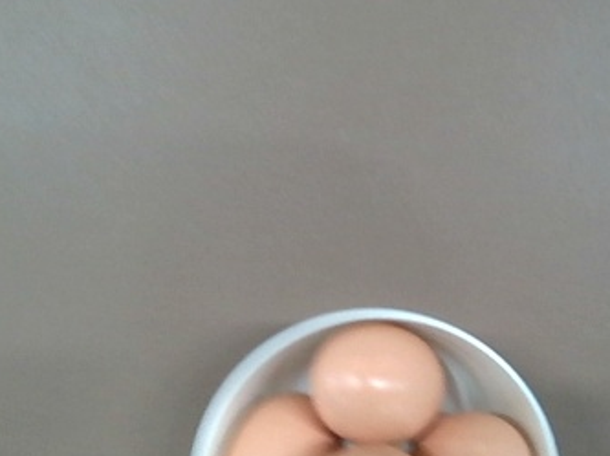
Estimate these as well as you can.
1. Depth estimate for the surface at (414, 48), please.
27.0 cm.
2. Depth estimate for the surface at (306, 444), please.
22.8 cm.
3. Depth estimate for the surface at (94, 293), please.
27.6 cm.
